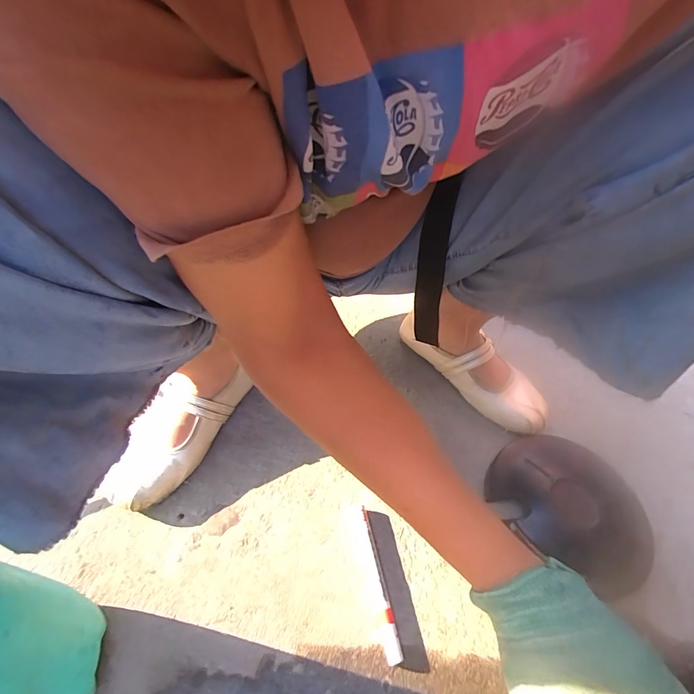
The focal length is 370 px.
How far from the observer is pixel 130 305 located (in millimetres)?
190

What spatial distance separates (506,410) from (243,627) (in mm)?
397

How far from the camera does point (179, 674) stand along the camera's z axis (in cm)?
33.8

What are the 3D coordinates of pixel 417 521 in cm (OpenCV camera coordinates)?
(4.8, 11.7, 25.1)

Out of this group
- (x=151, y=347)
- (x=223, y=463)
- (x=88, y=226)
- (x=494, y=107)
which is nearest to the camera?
(x=88, y=226)

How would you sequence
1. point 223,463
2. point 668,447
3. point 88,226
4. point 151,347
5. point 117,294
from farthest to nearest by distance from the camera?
point 668,447, point 223,463, point 151,347, point 117,294, point 88,226

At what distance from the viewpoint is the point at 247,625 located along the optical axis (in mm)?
365

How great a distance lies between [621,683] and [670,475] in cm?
42.1

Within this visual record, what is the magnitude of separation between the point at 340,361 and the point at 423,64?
178mm

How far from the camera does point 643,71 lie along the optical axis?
0.788ft

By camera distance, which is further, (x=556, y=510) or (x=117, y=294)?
(x=556, y=510)

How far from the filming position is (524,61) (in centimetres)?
19.0

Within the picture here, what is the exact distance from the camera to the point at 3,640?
0.721 feet

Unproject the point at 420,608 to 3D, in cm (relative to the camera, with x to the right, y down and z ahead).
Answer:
(7.5, 26.8, 38.4)

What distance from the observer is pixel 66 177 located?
0.153m

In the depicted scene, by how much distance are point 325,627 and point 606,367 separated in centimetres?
37.3

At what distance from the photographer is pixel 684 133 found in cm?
22.5

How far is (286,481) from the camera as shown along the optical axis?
463 millimetres

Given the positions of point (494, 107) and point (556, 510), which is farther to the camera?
point (556, 510)

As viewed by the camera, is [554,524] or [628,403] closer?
[554,524]

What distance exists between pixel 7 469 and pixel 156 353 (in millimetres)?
98

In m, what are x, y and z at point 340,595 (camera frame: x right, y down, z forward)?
(-0.007, 0.255, 0.385)
